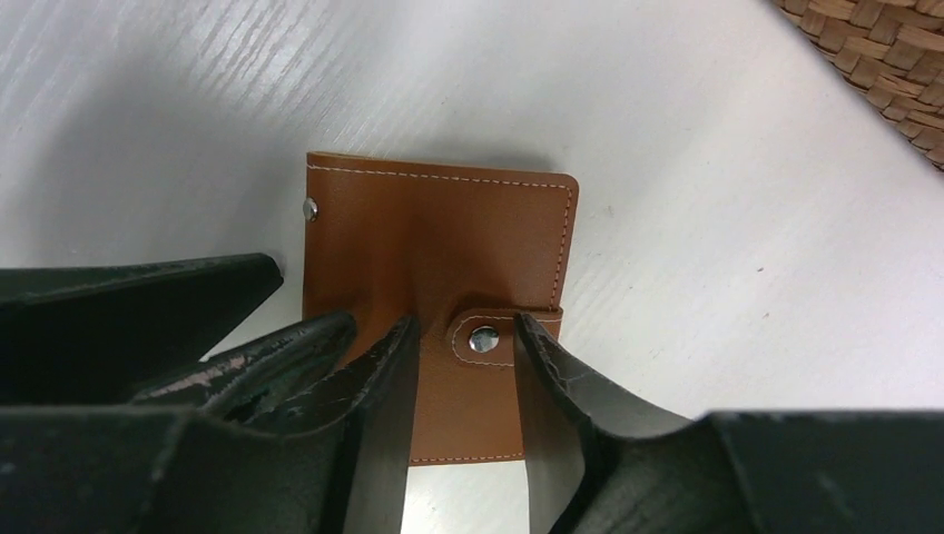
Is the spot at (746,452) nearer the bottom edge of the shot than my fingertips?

Yes.

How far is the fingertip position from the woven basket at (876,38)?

14.3 centimetres.

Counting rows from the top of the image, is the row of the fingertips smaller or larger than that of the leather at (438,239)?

Larger.

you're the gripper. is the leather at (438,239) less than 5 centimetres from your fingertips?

Yes.

